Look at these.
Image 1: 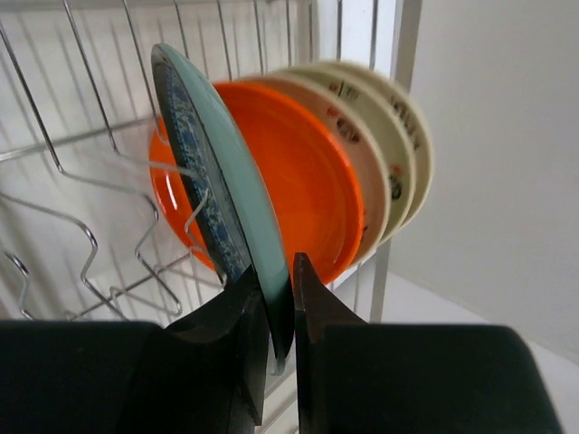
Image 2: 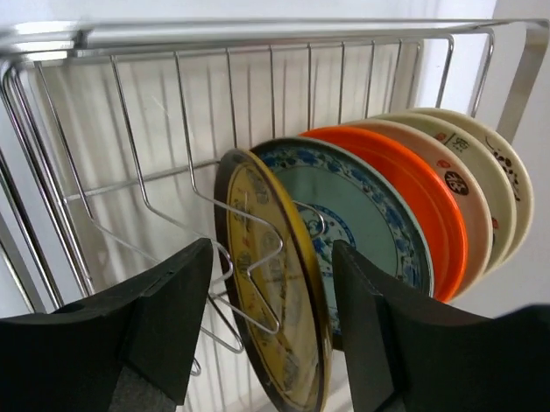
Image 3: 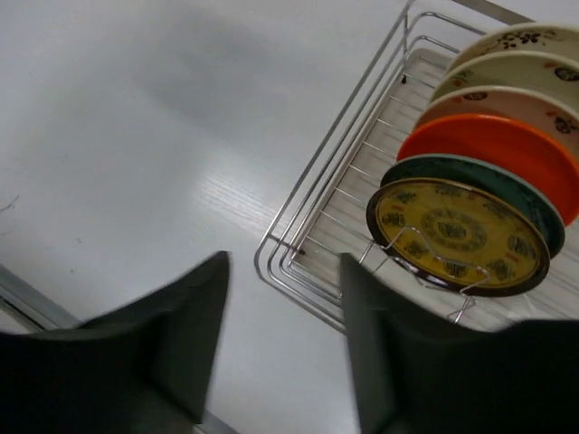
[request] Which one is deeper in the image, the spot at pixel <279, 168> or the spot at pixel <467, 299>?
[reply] The spot at pixel <279, 168> is more distant.
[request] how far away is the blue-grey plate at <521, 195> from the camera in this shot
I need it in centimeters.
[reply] I'd say 24 centimetres.
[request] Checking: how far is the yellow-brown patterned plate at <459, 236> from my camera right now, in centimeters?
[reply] That's 31 centimetres.
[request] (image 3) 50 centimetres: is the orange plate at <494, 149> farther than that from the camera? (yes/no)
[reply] No.
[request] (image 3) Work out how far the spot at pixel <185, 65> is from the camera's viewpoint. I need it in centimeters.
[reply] The spot at pixel <185, 65> sits about 49 centimetres away.
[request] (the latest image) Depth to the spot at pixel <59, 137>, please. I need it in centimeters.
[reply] I'd estimate 49 centimetres.
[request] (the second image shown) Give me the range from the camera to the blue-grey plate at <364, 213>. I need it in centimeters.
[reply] Looks like 19 centimetres.
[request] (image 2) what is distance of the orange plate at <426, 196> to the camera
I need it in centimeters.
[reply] Estimated at 19 centimetres.
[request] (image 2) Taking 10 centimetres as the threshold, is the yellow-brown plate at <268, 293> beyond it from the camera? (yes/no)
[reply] Yes.
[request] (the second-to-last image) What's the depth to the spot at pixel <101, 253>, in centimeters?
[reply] Its depth is about 23 centimetres.
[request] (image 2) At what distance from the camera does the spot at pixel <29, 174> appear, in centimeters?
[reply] It's about 21 centimetres away.
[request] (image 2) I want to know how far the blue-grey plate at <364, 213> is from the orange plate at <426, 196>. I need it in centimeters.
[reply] Best guess: 4 centimetres.
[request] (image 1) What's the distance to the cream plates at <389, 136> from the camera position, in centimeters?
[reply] That's 23 centimetres.
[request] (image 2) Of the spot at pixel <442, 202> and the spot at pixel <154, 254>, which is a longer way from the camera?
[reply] That's the spot at pixel <154, 254>.
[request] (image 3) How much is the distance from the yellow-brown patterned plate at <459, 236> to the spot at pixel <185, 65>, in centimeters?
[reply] That's roughly 41 centimetres.
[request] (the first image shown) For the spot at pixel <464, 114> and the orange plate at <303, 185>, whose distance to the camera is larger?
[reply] My answer is the spot at pixel <464, 114>.
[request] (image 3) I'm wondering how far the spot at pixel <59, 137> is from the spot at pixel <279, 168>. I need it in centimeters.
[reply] About 32 centimetres.
